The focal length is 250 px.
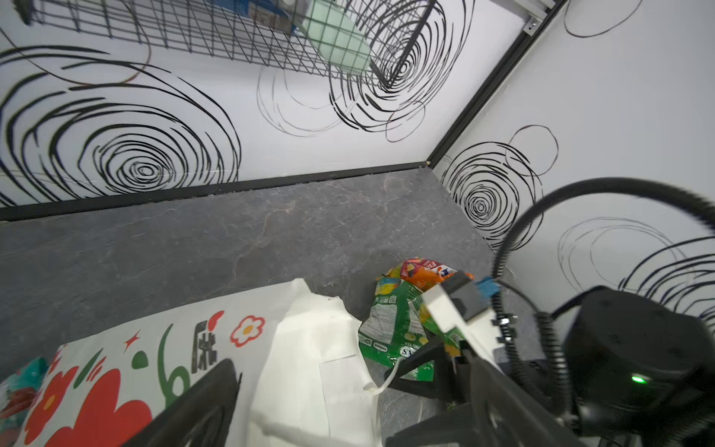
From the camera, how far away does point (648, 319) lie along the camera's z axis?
167mm

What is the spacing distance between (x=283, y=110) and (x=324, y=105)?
0.270 feet

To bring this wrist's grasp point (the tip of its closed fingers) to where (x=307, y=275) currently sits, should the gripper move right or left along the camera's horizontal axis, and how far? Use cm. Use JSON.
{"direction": "left", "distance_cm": 8.6}

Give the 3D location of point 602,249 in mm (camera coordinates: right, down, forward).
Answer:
(561, 48, 566)

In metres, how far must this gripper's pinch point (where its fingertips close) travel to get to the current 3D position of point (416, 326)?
0.327

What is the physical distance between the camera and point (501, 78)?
0.649m

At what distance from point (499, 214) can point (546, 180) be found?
0.139 meters

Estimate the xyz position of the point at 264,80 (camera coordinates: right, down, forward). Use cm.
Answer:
(-14.7, -22.2, 40.5)

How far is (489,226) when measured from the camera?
0.764 m

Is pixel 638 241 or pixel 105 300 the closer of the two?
pixel 105 300

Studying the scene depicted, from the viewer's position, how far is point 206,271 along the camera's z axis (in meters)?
0.384

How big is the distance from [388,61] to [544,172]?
1.527ft

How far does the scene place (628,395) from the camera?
0.161 metres

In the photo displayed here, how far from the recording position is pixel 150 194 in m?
0.433

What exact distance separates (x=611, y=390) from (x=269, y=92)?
51.5 cm

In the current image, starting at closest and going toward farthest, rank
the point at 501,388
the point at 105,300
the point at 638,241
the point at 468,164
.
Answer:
the point at 501,388 < the point at 105,300 < the point at 638,241 < the point at 468,164

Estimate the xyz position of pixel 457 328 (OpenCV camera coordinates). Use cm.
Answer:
(8.8, 8.2, 21.5)

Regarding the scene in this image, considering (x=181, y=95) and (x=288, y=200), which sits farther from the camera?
(x=288, y=200)

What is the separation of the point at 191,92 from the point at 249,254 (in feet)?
0.804

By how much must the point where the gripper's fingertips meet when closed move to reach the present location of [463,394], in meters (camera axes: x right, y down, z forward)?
(0.109, 0.108, 0.157)

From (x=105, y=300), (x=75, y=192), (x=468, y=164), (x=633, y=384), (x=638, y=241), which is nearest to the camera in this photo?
(x=633, y=384)

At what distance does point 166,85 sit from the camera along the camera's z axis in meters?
0.346

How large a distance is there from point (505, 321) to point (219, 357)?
0.718 feet

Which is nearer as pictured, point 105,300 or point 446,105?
point 105,300

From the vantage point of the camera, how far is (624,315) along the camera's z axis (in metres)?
0.171

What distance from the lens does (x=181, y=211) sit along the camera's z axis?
419 millimetres

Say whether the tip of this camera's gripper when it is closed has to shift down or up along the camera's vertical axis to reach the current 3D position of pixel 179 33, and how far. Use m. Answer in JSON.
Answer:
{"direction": "up", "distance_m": 0.275}
